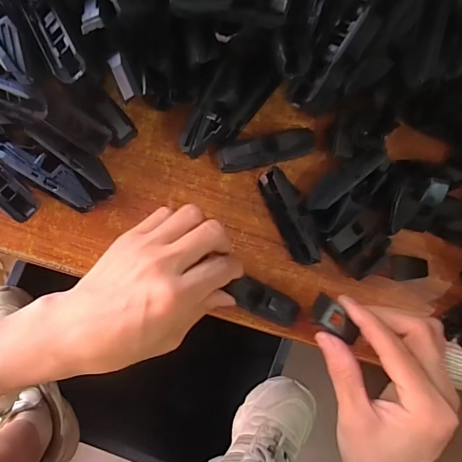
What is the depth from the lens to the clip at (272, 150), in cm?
27.5
